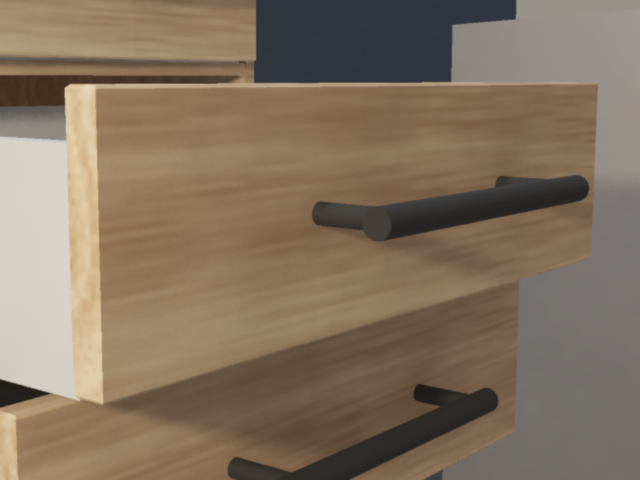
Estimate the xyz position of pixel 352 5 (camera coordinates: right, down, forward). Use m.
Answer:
(0.155, -1.118, 5.284)

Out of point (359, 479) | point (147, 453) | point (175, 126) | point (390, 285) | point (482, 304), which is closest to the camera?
point (175, 126)

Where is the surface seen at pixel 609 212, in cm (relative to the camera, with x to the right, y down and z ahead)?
(25.1, -2.4, 96.2)

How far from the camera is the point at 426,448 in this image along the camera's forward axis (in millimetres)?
512

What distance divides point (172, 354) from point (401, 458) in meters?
0.204

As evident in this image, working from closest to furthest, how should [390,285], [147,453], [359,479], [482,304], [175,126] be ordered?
1. [175,126]
2. [147,453]
3. [390,285]
4. [359,479]
5. [482,304]

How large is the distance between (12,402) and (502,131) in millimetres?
317

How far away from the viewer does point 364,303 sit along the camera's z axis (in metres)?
0.393

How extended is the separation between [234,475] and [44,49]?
247 mm

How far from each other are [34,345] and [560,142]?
0.278m

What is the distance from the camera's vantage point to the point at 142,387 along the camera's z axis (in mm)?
310

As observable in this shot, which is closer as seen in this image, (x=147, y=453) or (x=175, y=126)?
(x=175, y=126)

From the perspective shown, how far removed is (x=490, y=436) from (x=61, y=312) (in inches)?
12.13

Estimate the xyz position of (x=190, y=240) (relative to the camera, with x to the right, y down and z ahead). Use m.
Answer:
(-0.037, 0.000, 0.320)

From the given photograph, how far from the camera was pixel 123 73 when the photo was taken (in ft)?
1.953

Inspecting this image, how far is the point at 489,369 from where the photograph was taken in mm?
553

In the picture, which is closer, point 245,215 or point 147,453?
point 245,215

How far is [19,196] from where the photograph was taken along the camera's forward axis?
314mm

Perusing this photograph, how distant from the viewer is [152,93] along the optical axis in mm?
303

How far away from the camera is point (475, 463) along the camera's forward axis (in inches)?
47.84

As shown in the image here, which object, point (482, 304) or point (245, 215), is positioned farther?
point (482, 304)

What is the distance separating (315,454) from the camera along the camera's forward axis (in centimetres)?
44.3

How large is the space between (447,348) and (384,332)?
0.055 m
